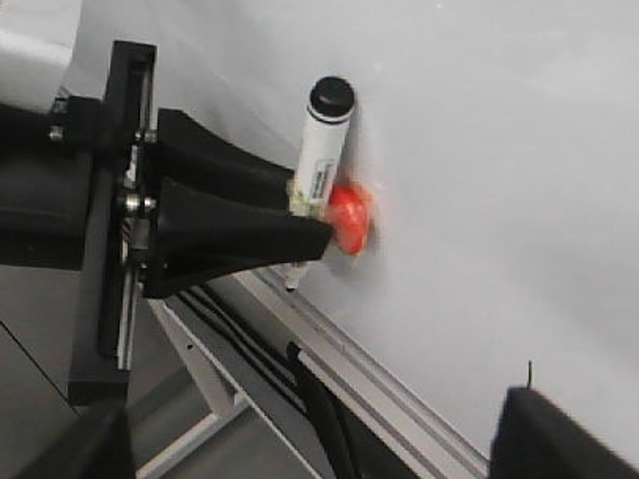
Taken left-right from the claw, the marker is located 0.6 centimeters to the right.
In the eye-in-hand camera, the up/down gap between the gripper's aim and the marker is 2.4 centimeters up.
